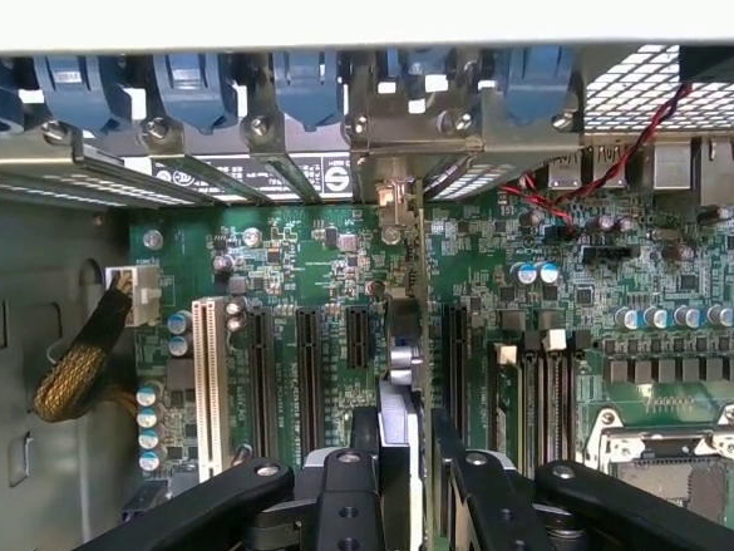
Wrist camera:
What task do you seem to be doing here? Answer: Inserting or removing an expansion card
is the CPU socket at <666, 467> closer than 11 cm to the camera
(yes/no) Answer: No
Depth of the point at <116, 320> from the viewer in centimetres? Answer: About 15.6 cm
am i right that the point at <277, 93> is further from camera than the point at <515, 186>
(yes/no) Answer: No
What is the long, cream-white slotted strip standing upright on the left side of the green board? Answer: An expansion slot
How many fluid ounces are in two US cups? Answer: There are 16 US fluid ounces in two US cups.
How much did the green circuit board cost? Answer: Can't tell from the photo
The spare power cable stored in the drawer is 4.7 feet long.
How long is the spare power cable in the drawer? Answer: 4.7 feet
